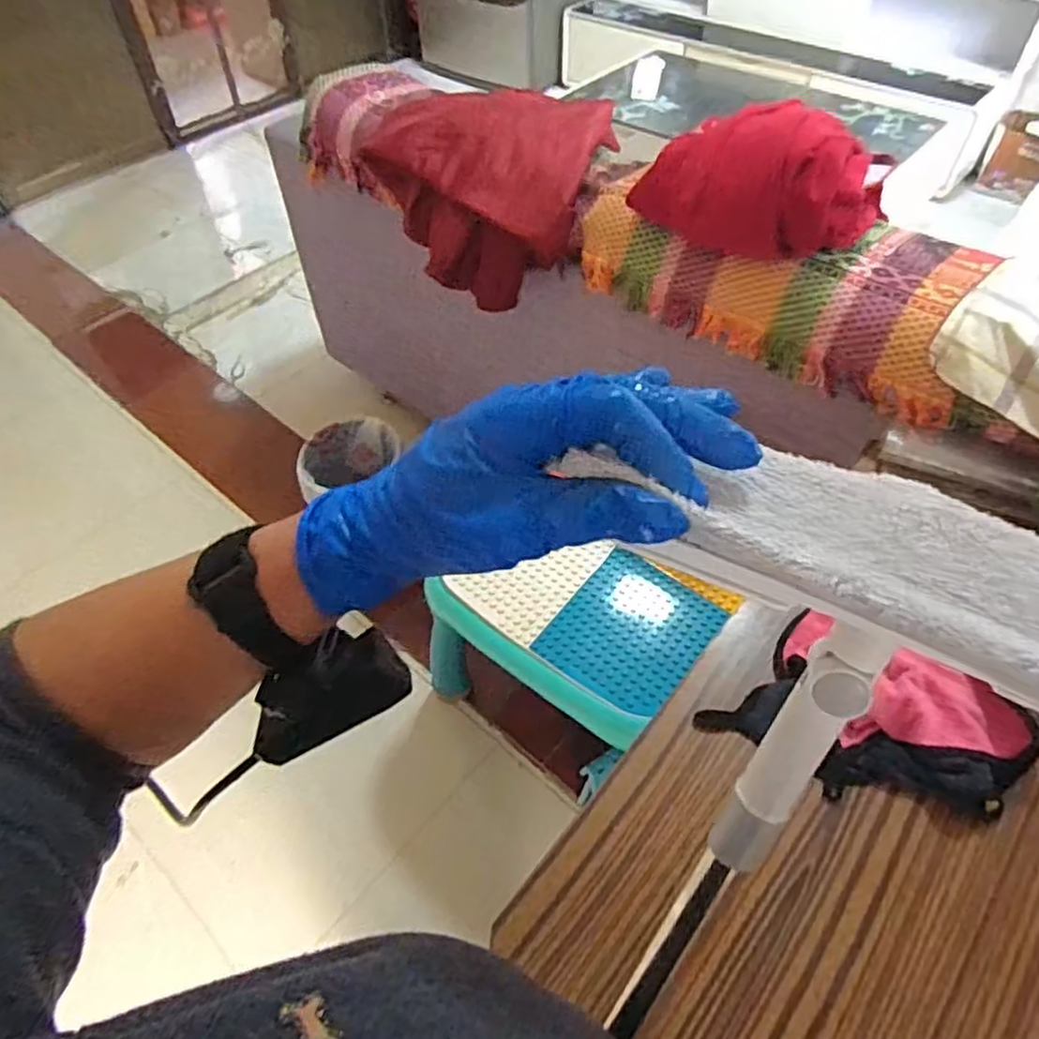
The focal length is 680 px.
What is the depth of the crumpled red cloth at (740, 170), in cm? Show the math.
Opposite edges: (626, 197), (875, 163)
True span ~ 35.4 cm
Span in the image = sqrt((875 - 626)**2 + (197 - 163)**2) = 251 px
Distance from the camera = focal length * true span / span in the image = 680 * 35.4 / 251 = 95.9 cm
